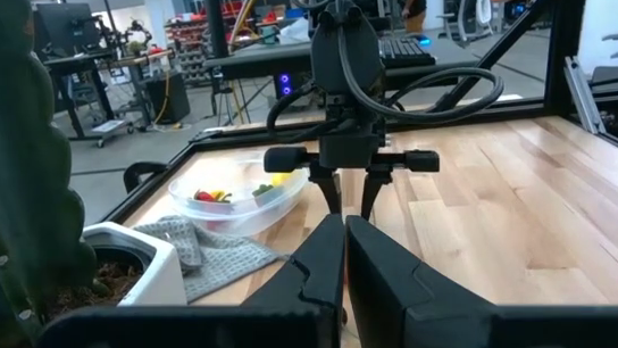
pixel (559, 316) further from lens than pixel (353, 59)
No.
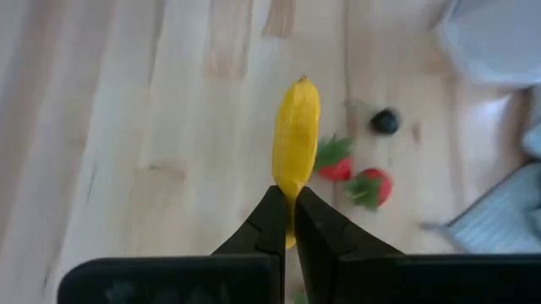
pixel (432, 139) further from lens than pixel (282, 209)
Yes.
